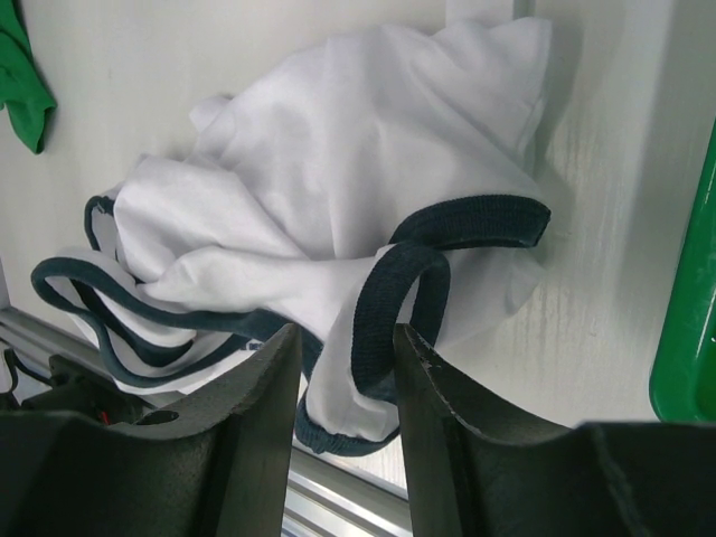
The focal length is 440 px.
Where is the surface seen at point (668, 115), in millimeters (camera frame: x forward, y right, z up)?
(165, 118, 59)

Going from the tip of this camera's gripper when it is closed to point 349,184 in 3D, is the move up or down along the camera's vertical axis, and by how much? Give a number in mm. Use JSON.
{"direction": "up", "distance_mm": 57}

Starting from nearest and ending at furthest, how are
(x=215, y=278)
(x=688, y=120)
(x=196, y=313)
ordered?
(x=688, y=120)
(x=215, y=278)
(x=196, y=313)

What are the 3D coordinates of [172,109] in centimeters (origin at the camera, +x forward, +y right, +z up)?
(32.7, -13.9, 12.3)

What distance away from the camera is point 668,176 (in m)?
0.169

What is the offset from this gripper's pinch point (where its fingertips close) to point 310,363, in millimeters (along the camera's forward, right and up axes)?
(56, -18, -22)

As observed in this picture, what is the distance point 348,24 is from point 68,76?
0.316 metres

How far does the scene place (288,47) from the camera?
256 mm

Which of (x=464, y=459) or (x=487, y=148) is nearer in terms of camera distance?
(x=464, y=459)

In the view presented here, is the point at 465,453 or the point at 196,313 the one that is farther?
the point at 196,313

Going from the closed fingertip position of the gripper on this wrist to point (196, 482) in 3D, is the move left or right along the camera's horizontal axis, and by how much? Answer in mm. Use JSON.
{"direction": "left", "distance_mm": 16}

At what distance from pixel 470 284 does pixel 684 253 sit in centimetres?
9.1

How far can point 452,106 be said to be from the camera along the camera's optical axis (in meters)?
0.170

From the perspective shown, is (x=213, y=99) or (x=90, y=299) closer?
(x=90, y=299)

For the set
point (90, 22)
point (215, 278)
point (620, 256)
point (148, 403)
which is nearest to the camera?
point (620, 256)

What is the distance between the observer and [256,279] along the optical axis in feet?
0.673

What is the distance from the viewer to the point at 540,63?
0.157 m

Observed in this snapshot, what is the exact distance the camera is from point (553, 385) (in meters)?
0.213

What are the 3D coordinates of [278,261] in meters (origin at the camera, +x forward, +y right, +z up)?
(0.197, -0.036, 0.005)

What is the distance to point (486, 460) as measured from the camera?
50mm

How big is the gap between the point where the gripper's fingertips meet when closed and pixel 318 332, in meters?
0.057

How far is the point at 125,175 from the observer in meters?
0.382

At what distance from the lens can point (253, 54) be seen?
0.272m

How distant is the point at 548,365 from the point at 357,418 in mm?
108

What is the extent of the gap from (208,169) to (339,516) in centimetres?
26.3

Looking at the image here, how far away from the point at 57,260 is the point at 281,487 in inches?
8.50

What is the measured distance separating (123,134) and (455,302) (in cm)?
32.4
